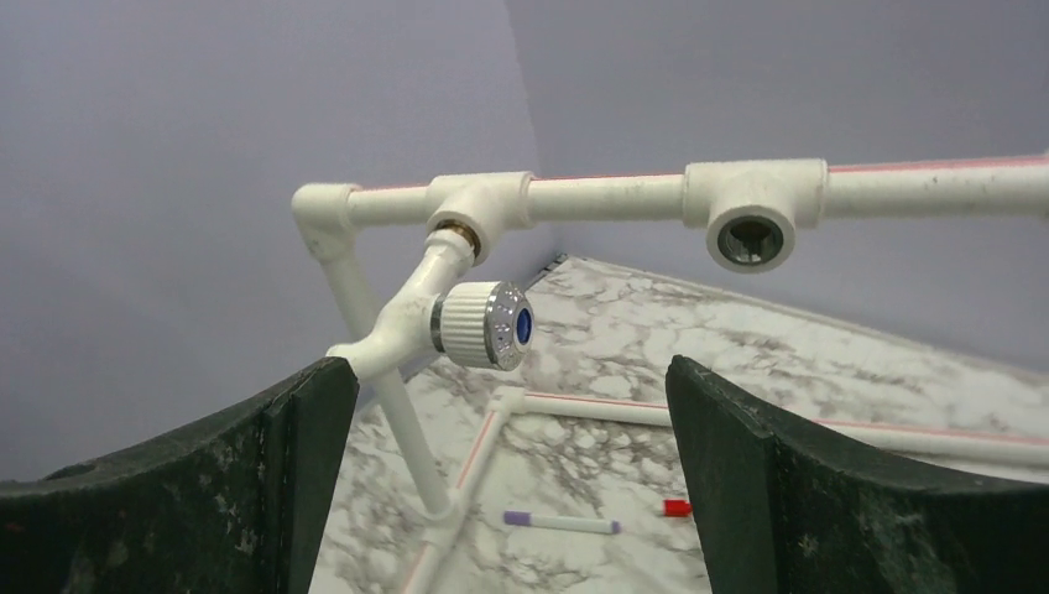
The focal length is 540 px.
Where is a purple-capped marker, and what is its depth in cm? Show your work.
Pixel: (515, 519)
Endpoints: (503, 517), (620, 528)
Apparent size = sqrt((620 - 503)^2 + (528 - 517)^2) = 118 px
True size ≈ 12.3 cm
Distance from the camera = focal length * true size / apparent size = 540 * 12.3 / 118 = 56.3 cm
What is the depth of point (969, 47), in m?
0.493
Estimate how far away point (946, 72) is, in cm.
51.4
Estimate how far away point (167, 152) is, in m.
0.550
